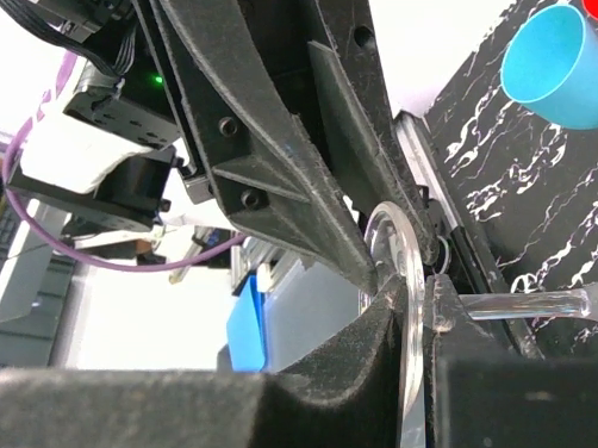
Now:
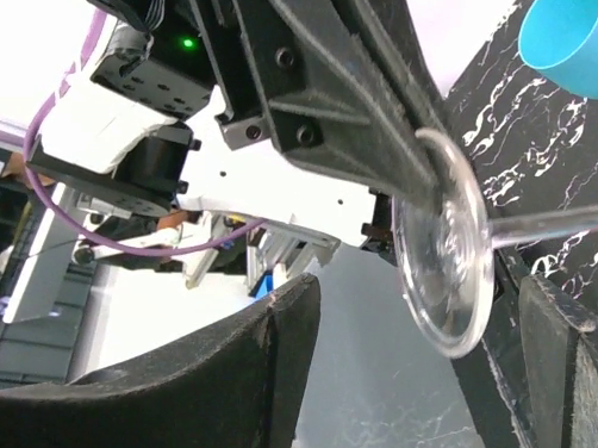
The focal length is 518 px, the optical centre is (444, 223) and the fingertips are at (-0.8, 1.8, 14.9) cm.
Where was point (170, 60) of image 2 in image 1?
[142, 98]
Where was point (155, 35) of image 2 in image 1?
[126, 77]
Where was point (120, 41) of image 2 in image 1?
[92, 78]
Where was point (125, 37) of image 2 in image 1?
[96, 75]
